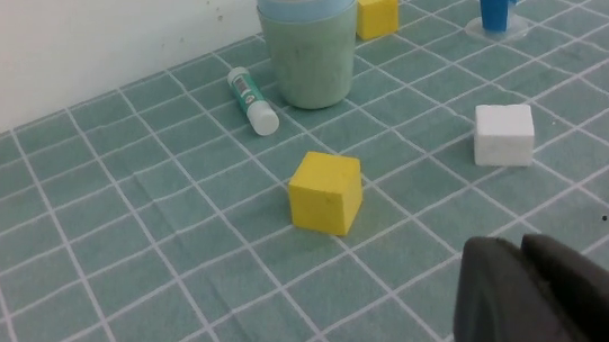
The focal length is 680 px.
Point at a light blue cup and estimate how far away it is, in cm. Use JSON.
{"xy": [318, 9], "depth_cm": 48.5}
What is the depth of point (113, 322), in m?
0.393
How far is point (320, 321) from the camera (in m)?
0.372
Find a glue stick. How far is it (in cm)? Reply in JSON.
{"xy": [262, 117], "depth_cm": 51.8}
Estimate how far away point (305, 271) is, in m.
0.403
